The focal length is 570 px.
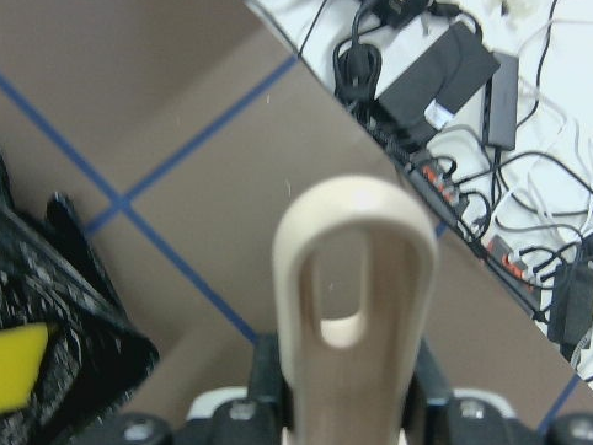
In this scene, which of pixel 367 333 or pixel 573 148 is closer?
pixel 367 333

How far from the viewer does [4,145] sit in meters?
0.524

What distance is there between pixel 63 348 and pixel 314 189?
420 mm

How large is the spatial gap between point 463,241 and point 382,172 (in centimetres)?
12.1

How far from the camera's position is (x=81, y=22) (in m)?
0.577

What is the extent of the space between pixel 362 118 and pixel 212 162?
187 millimetres

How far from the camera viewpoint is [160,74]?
1.937ft

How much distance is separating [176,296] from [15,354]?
0.474ft

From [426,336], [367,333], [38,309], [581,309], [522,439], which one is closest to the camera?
[522,439]

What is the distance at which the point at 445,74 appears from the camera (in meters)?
0.705

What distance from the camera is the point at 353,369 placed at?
149 mm

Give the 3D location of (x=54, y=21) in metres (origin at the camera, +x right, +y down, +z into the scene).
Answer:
(-0.239, -0.199, 0.568)

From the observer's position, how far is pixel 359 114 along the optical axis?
25.94 inches

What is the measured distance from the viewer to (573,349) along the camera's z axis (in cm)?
65.5

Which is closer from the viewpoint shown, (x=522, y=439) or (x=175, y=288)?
(x=522, y=439)

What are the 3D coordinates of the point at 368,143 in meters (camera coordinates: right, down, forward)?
(0.082, -0.091, 0.655)

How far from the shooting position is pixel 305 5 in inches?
27.74

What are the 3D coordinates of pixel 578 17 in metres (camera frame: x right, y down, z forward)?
(0.415, -0.301, 0.844)

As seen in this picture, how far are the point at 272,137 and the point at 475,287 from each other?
0.925 feet

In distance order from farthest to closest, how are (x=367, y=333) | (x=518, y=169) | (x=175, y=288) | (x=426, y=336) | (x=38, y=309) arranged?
(x=518, y=169), (x=426, y=336), (x=175, y=288), (x=38, y=309), (x=367, y=333)

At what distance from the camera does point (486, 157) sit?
718 mm

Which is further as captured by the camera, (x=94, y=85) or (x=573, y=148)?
(x=573, y=148)

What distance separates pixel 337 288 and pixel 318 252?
0.444m
